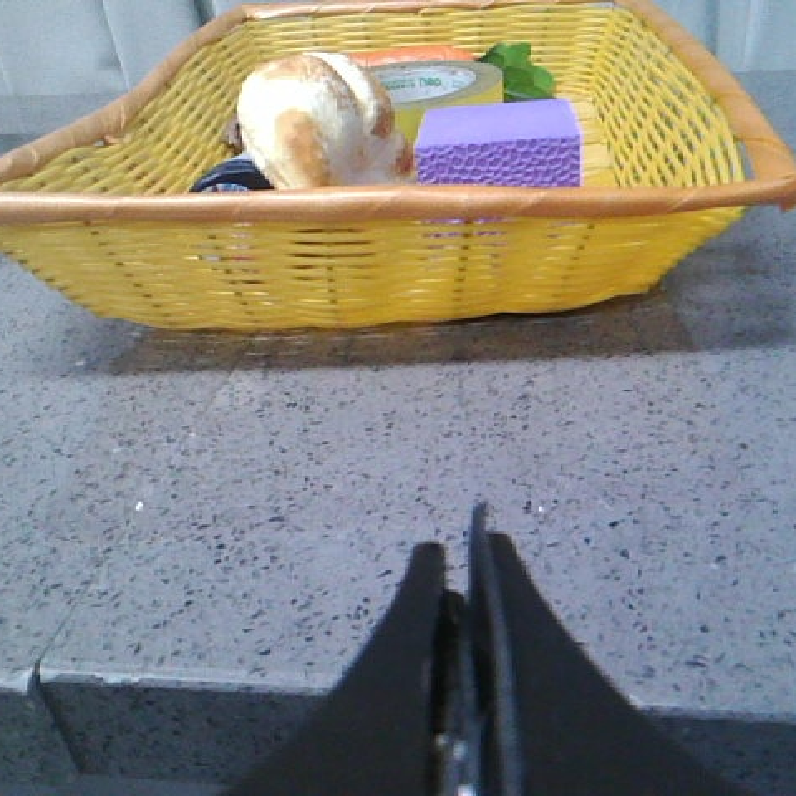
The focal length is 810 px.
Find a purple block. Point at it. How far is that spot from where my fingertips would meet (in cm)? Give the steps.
Where the fingertips would meet: pixel (470, 603), depth ≈ 11.7 cm
Purple block: pixel (499, 145), depth ≈ 29.0 cm
Ahead = object depth − fingertip depth = 29.0 − 11.7 = 17.3 cm
Right of the fingertips ≈ 1.5 cm
Down from the fingertips ≈ -11.5 cm
Straight-line distance = √(ahead² + right² + down²) = √(17.3² + 1.5² + (-11.5)²) = 20.8 cm
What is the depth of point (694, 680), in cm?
17.8
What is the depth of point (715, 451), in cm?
24.6
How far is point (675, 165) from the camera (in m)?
0.357
